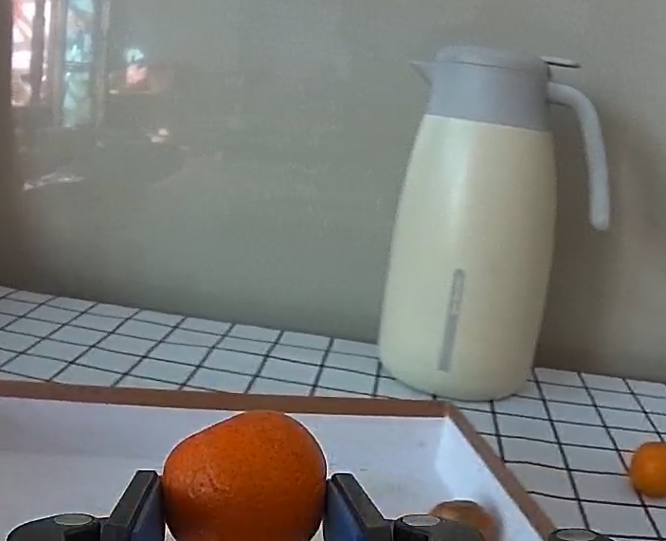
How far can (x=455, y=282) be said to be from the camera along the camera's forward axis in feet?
1.750

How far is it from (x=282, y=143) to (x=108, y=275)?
23.3 cm

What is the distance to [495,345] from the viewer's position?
0.544m

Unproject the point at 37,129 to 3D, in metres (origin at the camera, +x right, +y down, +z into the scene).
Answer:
(-0.312, -0.156, 0.702)

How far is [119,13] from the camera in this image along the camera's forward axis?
26.31 inches

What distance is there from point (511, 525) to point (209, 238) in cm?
45.4

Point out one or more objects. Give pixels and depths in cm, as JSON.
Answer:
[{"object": "orange", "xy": [244, 490], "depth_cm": 13.0}, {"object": "white tray", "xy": [20, 452], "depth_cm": 37.8}]

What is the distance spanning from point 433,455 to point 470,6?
420 mm

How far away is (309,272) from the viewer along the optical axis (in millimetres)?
697

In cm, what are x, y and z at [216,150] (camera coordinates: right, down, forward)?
(-11.3, -11.9, 68.5)

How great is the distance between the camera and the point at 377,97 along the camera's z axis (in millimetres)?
657

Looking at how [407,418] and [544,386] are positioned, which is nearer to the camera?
[407,418]

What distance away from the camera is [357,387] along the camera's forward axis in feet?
1.838

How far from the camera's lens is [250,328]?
671 mm

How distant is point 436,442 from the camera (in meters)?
0.430

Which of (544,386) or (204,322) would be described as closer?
(544,386)

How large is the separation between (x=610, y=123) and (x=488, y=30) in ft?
0.474

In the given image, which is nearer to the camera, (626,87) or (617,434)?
(617,434)
